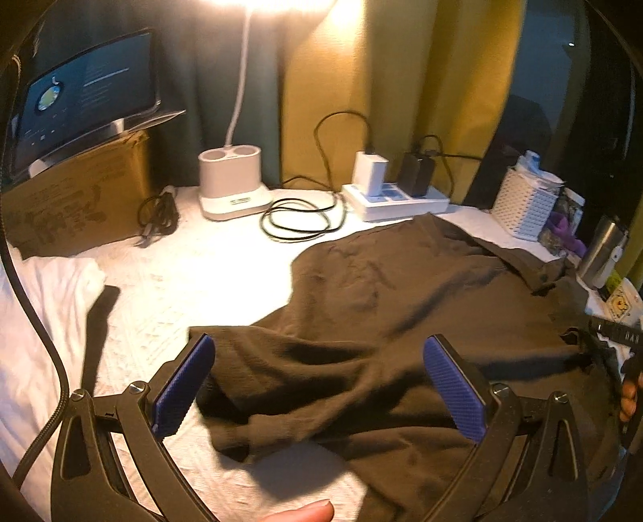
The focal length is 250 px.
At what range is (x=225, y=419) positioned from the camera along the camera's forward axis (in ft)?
0.402

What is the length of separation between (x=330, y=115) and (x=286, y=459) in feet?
1.229

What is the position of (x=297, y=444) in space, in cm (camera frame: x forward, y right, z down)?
(13.0, -1.4, 11.9)

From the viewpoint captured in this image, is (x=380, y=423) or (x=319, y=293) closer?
(x=380, y=423)

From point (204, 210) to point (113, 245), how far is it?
0.445 ft

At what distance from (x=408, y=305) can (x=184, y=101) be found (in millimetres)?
364

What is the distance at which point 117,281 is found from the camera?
19.6cm

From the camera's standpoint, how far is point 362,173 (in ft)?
1.087

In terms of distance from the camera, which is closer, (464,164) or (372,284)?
(372,284)

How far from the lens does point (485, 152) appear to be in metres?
0.319

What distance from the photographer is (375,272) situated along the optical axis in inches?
9.73

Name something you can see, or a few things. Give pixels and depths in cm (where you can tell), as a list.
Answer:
- power strip (396, 196): 35.0 cm
- white-covered desk (225, 273): 23.4 cm
- cardboard box (76, 200)
- monitor (84, 92)

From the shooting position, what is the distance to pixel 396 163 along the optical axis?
1.209ft

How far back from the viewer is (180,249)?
24.7 cm

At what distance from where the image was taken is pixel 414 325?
0.203 m

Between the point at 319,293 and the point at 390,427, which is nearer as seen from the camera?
the point at 390,427

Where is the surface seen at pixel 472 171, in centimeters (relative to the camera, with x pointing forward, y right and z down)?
(35.6, 27.8, -17.1)

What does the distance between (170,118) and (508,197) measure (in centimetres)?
55.8
